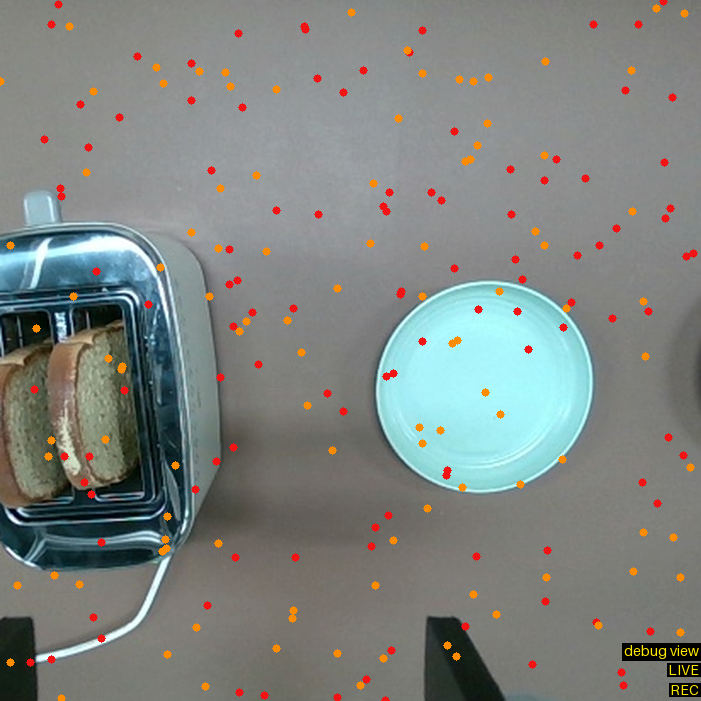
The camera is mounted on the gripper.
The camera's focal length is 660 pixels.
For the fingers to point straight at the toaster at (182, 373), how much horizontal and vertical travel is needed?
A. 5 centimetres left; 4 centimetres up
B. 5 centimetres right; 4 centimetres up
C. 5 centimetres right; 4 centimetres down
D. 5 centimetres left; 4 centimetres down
A

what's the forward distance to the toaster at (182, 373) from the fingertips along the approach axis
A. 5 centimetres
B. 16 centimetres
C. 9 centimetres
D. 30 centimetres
D

